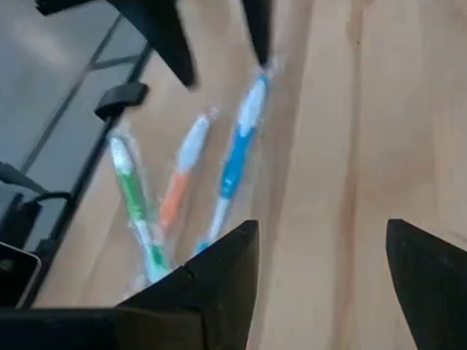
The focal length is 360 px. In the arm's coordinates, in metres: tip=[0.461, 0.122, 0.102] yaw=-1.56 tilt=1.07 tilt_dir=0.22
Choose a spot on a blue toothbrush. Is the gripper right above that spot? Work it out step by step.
Blue toothbrush: at (238, 149)
Going straight down, the gripper lands at: (377, 322)
Gap right in the picture ~ -0.082 m
Gap up in the picture ~ 0.128 m
Picture right, in the arm's axes = (cos(yaw), sin(yaw)) = (cos(-1.56), sin(-1.56)) = (0.011, -1.000)
Picture up, in the arm's axes = (-sin(yaw), cos(yaw)) = (1.000, 0.011)
Move = gap right * picture right + gap up * picture up = -0.082 * (0.011, -1.000) + 0.128 * (1.000, 0.011) = (0.127, 0.083) m
Target = tip + move = (0.461, 0.122) + (0.127, 0.083) = (0.588, 0.205) m
Distance to move = sqrt(0.127**2 + 0.083**2) = 0.152 m
Lined up (within 0.02 m)? 0.152 >= 0.02, so no
